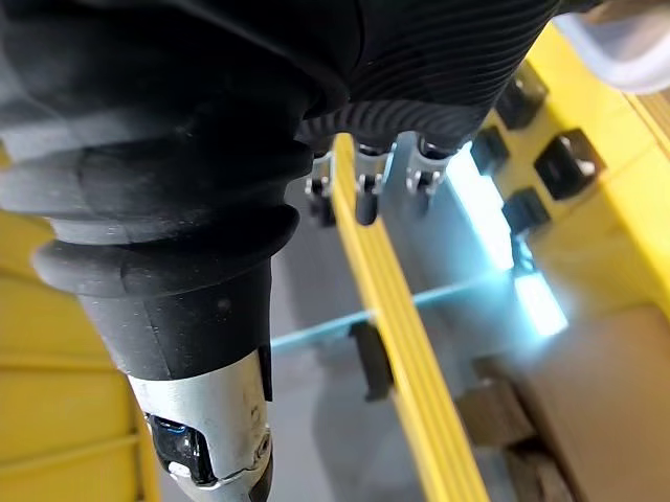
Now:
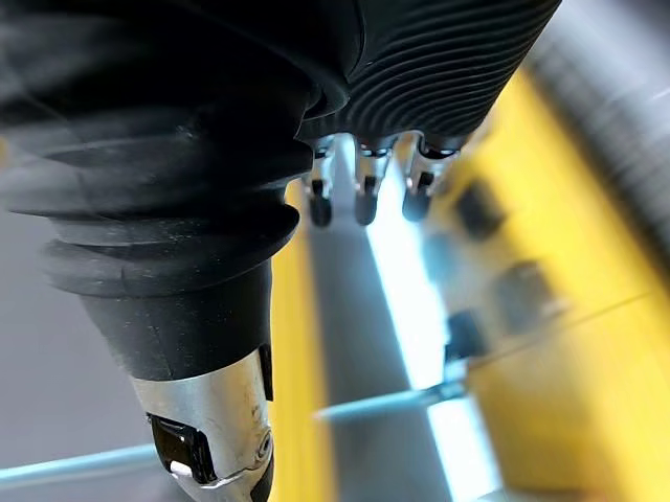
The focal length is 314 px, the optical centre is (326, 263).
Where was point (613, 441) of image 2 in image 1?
[648, 266]
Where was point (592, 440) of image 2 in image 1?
[632, 270]
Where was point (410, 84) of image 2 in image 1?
on the gripper
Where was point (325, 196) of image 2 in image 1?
on the gripper
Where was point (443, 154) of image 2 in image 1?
on the gripper
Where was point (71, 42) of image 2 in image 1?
on the gripper
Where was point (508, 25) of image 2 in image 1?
on the gripper
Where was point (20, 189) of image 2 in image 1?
on the gripper
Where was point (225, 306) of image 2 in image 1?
on the gripper
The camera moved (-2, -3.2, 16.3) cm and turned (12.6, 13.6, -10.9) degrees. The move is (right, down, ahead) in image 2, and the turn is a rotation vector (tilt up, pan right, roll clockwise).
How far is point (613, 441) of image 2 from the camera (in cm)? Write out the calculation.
Same point in image 1: (648, 266)
Lens distortion: too large to triangulate
Estimated depth ~ 41.3 cm
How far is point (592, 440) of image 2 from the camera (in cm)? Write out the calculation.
Same point in image 1: (632, 270)
Lens distortion: small
Corrected for the turn = (632, 270) rotated by (-12.6, -13.6, 10.9) degrees = (510, 378)
Disparity in x = 510 - 592 = -82 px
Pixels from centre = 510 - 326 = 184 px
Depth = (focal length * move right - pixels from centre * move ahead) / disparity = (314 * (-2) - 184 * 16.3) / (-82) = (-628 - 2999.2) / (-82) = -3627.2 / (-82) = 44.2 cm
